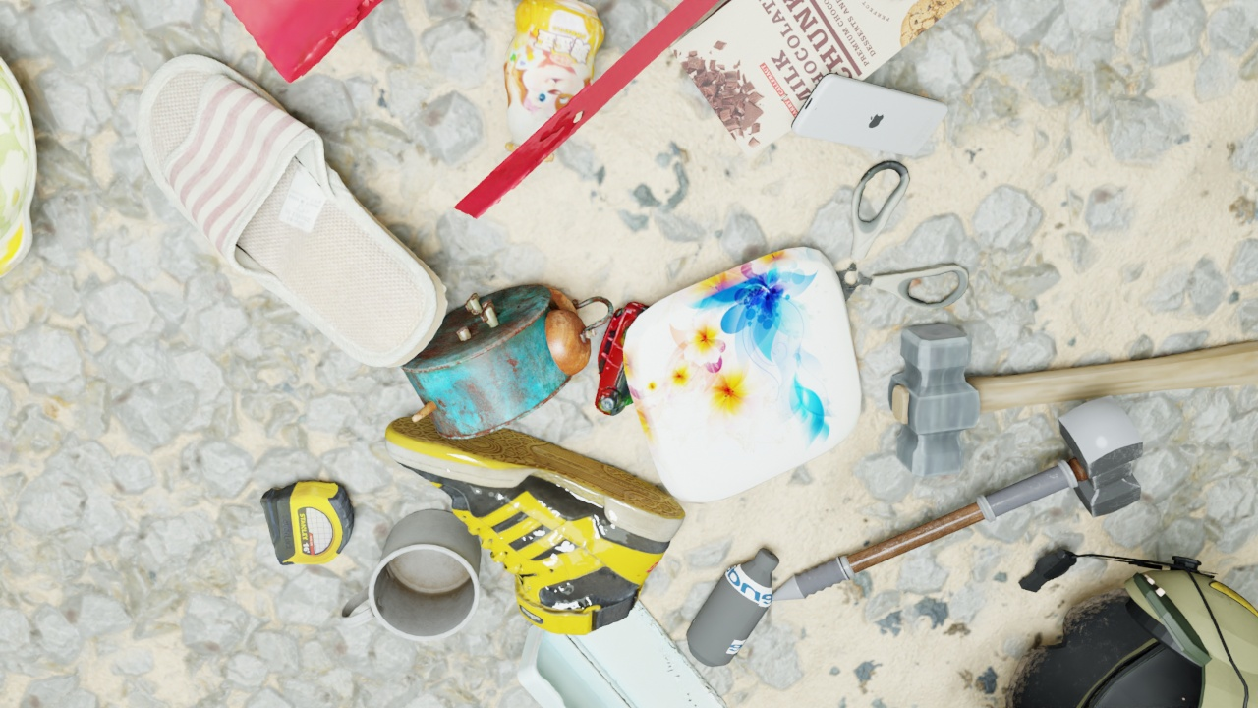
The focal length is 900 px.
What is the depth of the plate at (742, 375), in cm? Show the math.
Opposite edges: (637, 414), (851, 328)
Real span parallel to the image plane ≈ 17.9 cm
Span in the image = √((851 − 637)² + (414 − 328)²) = 231 px
Distance from the camera = focal length × real span ÷ span in the image = 900 × 17.9 ÷ 231 = 69.7 cm
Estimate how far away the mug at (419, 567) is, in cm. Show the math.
Opposite edges: (345, 604), (477, 604)
Real span parallel to the image plane ≈ 10.5 cm
Span in the image = 477 − 345 = 132 px
Distance from the camera = focal length × real span ÷ span in the image = 900 × 10.5 ÷ 132 = 71.6 cm
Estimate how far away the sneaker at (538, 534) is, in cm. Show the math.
Opposite edges: (385, 432), (656, 566)
Real span parallel to the image plane ≈ 23.6 cm
Span in the image = √((656 − 385)² + (566 − 432)²) = 302 px
Distance from the camera = focal length × real span ÷ span in the image = 900 × 23.6 ÷ 302 = 70.3 cm
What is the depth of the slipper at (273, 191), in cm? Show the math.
Opposite edges: (156, 71), (417, 354)
Real span parallel to the image plane ≈ 25.7 cm
Span in the image = √((417 − 156)² + (354 − 71)²) = 385 px
Distance from the camera = focal length × real span ÷ span in the image = 900 × 25.7 ÷ 385 = 60.1 cm
